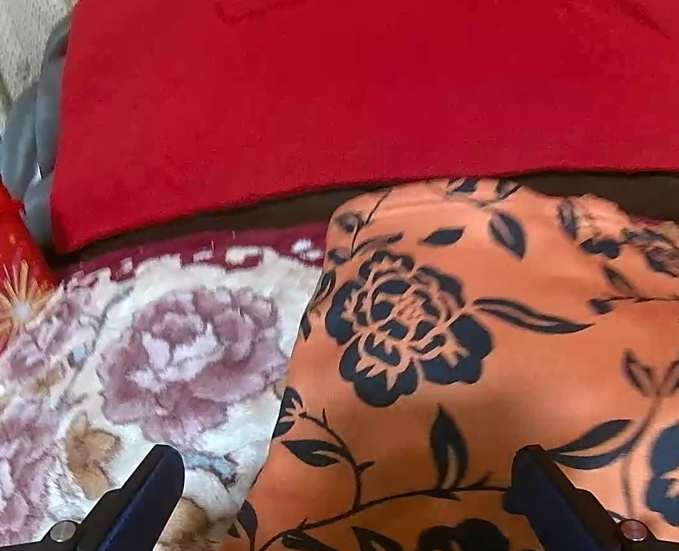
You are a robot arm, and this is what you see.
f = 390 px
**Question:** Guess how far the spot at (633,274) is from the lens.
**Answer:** Approx. 14.3 cm.

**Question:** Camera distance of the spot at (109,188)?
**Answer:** Approx. 41.7 cm.

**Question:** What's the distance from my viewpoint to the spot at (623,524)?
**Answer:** Approx. 5.4 cm.

